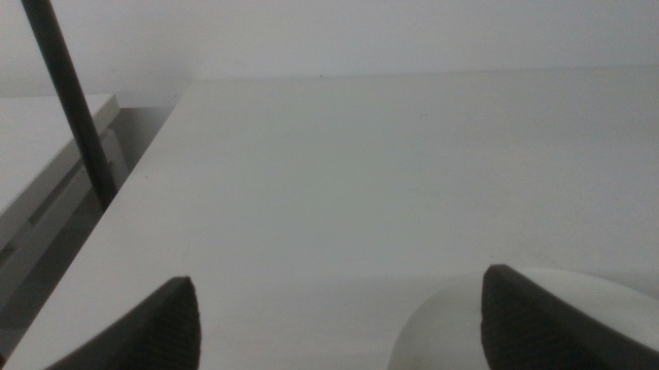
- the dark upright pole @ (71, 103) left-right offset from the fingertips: left by 21.9 centimetres
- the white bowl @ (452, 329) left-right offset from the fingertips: right by 6.5 centimetres
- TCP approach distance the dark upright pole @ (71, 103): 29.4 centimetres
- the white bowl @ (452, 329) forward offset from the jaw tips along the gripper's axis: 11.6 centimetres
